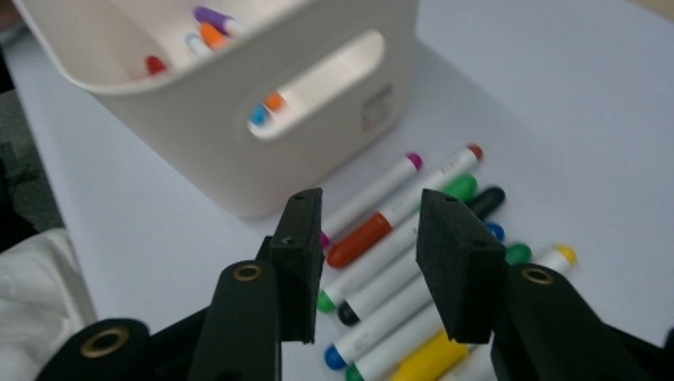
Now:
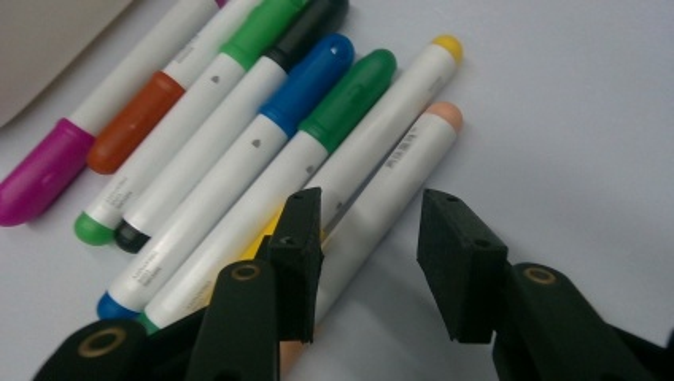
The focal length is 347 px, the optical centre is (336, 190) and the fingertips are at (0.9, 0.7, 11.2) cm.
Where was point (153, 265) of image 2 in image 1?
[362, 339]
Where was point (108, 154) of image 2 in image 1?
[340, 258]
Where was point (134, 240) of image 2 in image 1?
[349, 318]
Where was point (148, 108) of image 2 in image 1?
[369, 235]
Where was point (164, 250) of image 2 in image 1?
[368, 331]
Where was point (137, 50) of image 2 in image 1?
[364, 192]
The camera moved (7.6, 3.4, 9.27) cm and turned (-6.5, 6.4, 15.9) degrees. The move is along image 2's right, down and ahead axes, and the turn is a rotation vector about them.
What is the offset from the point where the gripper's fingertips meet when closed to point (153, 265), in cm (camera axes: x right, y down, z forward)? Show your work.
Same point in image 1: (362, 339)
Lens distortion: small
Without the rotation = (362, 339) rotated by (6.5, -6.4, -15.9) degrees = (356, 287)
Parallax in x = 356 - 153 = 203 px
Pixels from centre = 356 - 336 = 20 px
Depth = (focal length * move right - pixels from centre * move ahead) / parallax = (347 * 7.6 - 20 * 9.27) / 203 = (2637.2 - 185.4) / 203 = 2451.8 / 203 = 12.1 cm
Right of the camera = (x - centre x) * depth / focal length = (153 - 336) * 12.1 / 347 = -6.4 cm
Down from the camera = (y - centre y) * depth / focal length = (265 - 190) * 12.1 / 347 = 2.6 cm
Offset = (right, down, depth) - fingertips = (-6.4, 2.6, 12.1) - (0.9, 0.7, 11.2) = (-7.3, 1.9, 0.9) cm
Between the fingers? no
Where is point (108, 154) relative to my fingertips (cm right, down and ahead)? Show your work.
Same point in image 1: (340, 258)
Lens distortion: small
Without the rotation = (340, 258) rotated by (6.5, -6.4, -15.9) degrees = (315, 220)
Parallax in x = 315 - 108 = 207 px
Pixels from centre = 315 - 336 = -21 px
Depth = (focal length * move right - pixels from centre * move ahead) / parallax = (347 * 7.6 - (-21) * 9.27) / 207 = (2637.2 - (-194.67)) / 207 = 2831.87 / 207 = 13.7 cm
Right of the camera = (x - centre x) * depth / focal length = (108 - 336) * 13.7 / 347 = -9.0 cm
Down from the camera = (y - centre y) * depth / focal length = (154 - 190) * 13.7 / 347 = -1.4 cm
Offset = (right, down, depth) - fingertips = (-9.0, -1.4, 13.7) - (0.9, 0.7, 11.2) = (-9.9, -2.1, 2.5) cm
Between the fingers? no
